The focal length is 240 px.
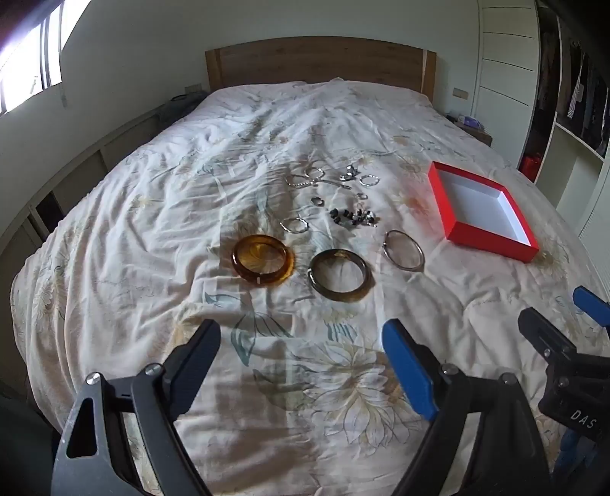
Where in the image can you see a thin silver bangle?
[411, 268]

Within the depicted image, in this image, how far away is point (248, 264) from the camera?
292 millimetres

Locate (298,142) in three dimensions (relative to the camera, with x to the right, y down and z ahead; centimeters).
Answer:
(-0.9, -27.9, 52.6)

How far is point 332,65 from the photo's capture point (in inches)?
53.06

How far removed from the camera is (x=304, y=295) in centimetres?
26.5

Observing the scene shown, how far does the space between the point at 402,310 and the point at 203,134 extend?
880mm

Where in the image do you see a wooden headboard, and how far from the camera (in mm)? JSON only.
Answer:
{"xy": [320, 61], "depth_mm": 1331}

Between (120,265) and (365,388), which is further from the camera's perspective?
(120,265)

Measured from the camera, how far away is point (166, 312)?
9.62 inches

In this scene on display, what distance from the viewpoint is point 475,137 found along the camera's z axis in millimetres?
1330

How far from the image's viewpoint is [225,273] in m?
0.267

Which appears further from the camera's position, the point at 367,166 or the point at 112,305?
the point at 367,166

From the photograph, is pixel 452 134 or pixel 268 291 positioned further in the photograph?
pixel 452 134

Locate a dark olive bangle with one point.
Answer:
[339,297]

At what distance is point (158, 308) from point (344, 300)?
22.7 cm

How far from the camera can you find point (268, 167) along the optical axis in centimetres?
43.6

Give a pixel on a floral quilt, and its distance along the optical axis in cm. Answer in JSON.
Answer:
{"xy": [229, 153], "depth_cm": 51.8}

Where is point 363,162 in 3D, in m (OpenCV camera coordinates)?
(0.137, -0.210, 0.482)

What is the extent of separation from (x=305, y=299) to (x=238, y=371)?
0.368 ft

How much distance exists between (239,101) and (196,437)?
151.8 centimetres

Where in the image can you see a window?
[27,76]

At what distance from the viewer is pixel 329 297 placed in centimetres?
26.4

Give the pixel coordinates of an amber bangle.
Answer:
(284, 269)
